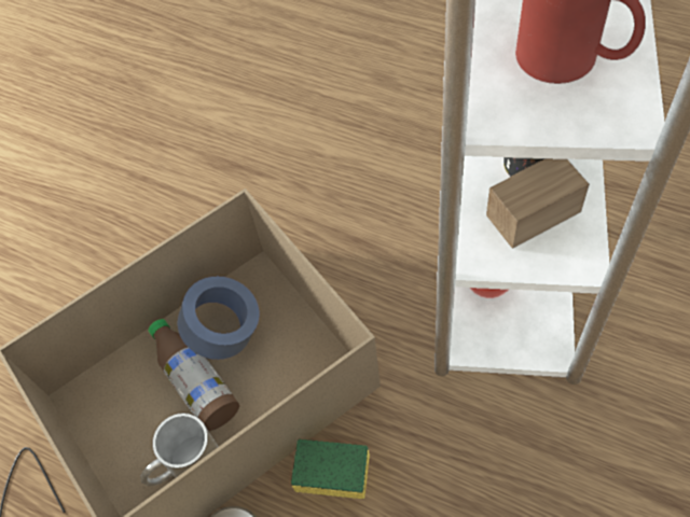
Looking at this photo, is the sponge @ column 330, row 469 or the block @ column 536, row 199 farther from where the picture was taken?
The sponge.

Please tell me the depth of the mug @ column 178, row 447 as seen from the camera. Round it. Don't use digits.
One hundred nineteen centimetres.

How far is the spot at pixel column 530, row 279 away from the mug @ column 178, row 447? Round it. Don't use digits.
Fifty-five centimetres.

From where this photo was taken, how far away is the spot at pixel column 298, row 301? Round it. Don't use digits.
One hundred twenty-nine centimetres.

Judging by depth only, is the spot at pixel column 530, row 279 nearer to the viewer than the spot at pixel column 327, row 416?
Yes.

